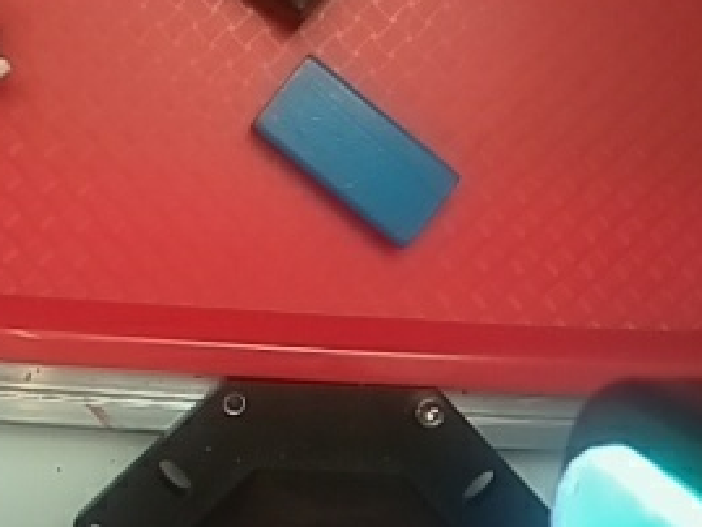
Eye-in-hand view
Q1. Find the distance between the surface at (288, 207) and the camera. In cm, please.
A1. about 29.0 centimetres

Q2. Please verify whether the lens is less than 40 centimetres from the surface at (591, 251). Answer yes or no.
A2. yes

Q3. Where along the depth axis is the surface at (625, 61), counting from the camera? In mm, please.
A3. about 302 millimetres

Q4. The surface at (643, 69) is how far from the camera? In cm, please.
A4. about 30.4 centimetres

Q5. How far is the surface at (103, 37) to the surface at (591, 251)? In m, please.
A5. about 0.180 metres

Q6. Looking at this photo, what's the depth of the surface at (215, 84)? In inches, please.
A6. about 11.2 inches

